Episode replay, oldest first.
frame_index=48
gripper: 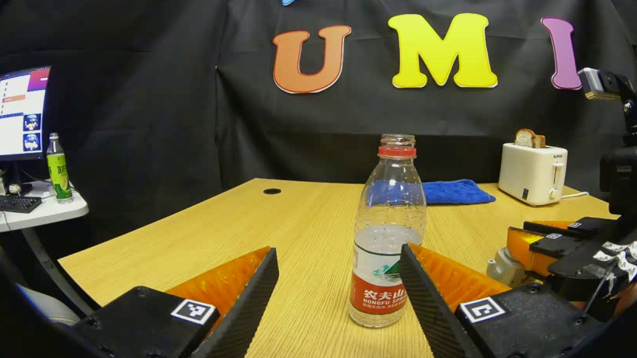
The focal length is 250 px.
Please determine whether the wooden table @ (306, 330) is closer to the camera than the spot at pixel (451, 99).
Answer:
yep
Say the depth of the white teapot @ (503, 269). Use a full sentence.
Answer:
Relative to the camera, the white teapot @ (503, 269) sits at a depth of 18.5 cm.
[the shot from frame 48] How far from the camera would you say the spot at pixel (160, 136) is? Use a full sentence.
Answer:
The spot at pixel (160, 136) has a depth from the camera of 70.1 cm.
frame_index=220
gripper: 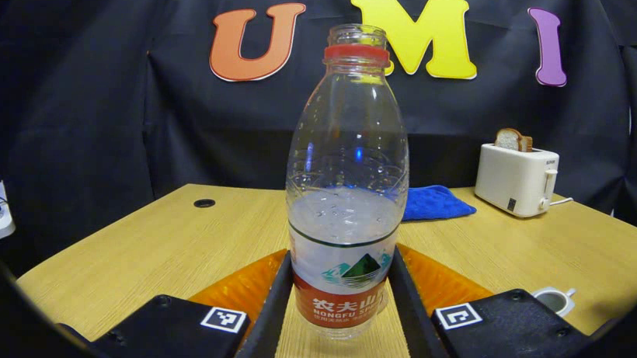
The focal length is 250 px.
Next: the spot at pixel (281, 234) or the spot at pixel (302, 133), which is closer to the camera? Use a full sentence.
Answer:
Of the spot at pixel (281, 234) and the spot at pixel (302, 133), the camera is closer to the spot at pixel (302, 133).
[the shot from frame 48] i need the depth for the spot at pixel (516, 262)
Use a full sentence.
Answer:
Along the camera's viewing axis, the spot at pixel (516, 262) is 17.6 cm out.
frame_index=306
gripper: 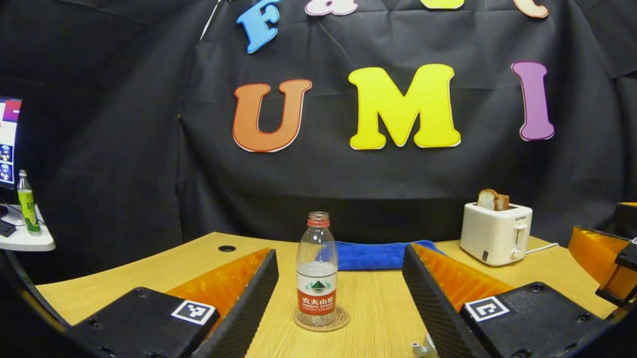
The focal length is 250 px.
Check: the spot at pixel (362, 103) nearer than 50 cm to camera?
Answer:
nope
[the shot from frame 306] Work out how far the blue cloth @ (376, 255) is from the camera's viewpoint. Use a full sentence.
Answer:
Measured from the camera, the blue cloth @ (376, 255) is 59.2 cm away.
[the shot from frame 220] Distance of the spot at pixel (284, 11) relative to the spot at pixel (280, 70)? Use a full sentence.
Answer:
The vector from the spot at pixel (280, 70) to the spot at pixel (284, 11) has a length of 20.6 cm.
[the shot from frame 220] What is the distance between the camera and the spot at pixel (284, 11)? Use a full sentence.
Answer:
Seen from the camera, the spot at pixel (284, 11) lies at a depth of 52.3 cm.
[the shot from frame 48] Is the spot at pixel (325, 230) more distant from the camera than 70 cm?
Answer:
nope
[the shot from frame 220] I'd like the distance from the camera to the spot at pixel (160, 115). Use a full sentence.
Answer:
The spot at pixel (160, 115) sits 63.3 cm from the camera.
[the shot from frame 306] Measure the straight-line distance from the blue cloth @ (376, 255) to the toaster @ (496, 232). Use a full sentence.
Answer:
The direct distance between the blue cloth @ (376, 255) and the toaster @ (496, 232) works out to 29.6 cm.
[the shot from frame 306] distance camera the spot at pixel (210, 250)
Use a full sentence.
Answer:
The distance from the camera to the spot at pixel (210, 250) is 62.6 cm.
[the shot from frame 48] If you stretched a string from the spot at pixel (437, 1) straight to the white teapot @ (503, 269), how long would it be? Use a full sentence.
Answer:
Going straight from the spot at pixel (437, 1) to the white teapot @ (503, 269) covers 85.6 cm.
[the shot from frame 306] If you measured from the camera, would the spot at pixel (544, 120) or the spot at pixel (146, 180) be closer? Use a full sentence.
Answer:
Of the two, the spot at pixel (544, 120) and the spot at pixel (146, 180), the one nearest the camera is the spot at pixel (544, 120).
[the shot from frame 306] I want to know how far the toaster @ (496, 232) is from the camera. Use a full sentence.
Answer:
Seen from the camera, the toaster @ (496, 232) lies at a depth of 41.6 cm.
